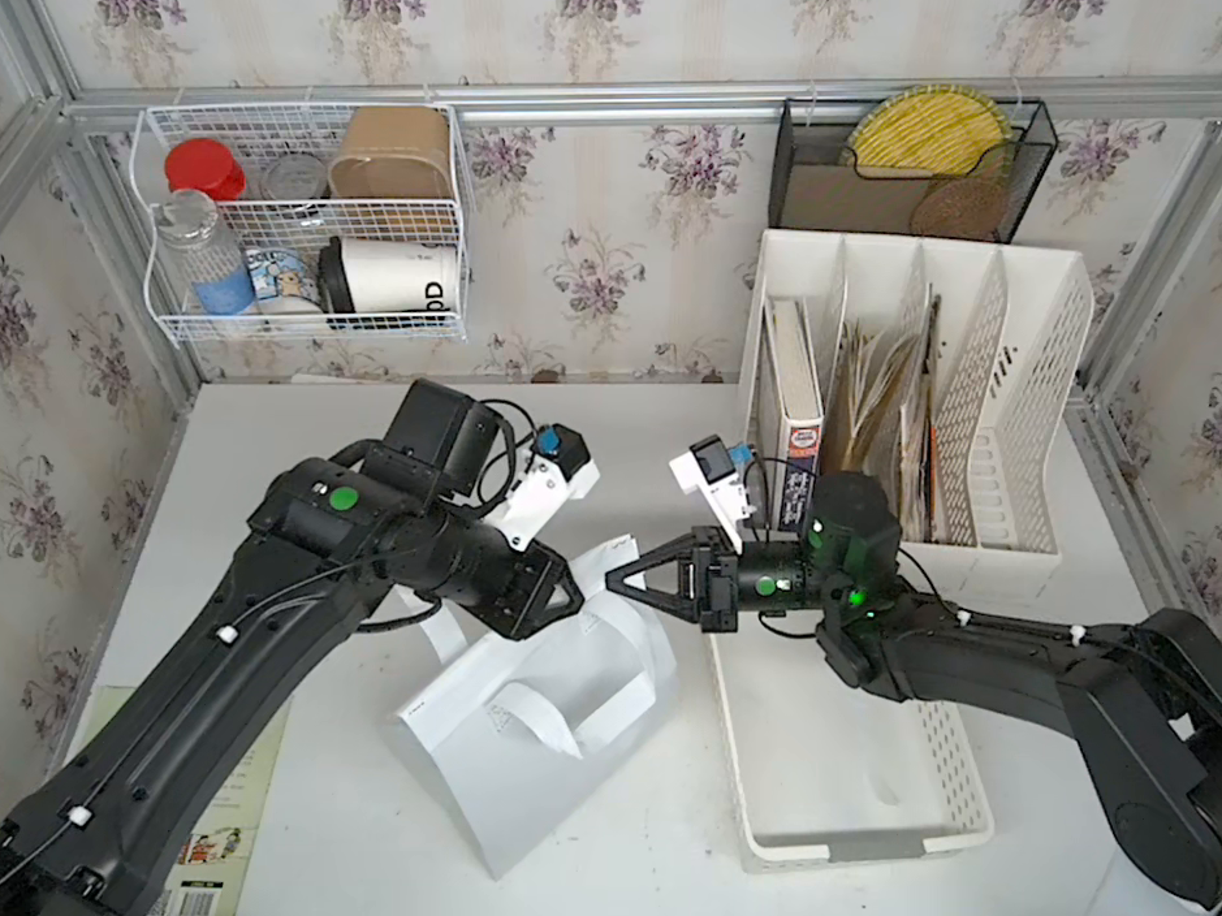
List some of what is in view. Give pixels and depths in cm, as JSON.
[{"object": "clear plastic water bottle", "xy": [208, 267], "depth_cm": 92.7}, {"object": "brown cardboard box", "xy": [393, 151], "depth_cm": 88.9}, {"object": "white black paper cup", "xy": [383, 275], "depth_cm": 94.1}, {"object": "purple white spine book", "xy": [793, 354], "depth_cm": 90.8}, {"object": "red lidded jar", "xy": [193, 165], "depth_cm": 92.8}]
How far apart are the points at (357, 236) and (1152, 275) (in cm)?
91.1
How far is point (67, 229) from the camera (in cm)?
101.3
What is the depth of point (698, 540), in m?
0.756
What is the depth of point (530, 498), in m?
0.673
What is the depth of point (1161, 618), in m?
0.533
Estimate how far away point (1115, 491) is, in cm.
114.4
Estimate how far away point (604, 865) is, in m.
0.849
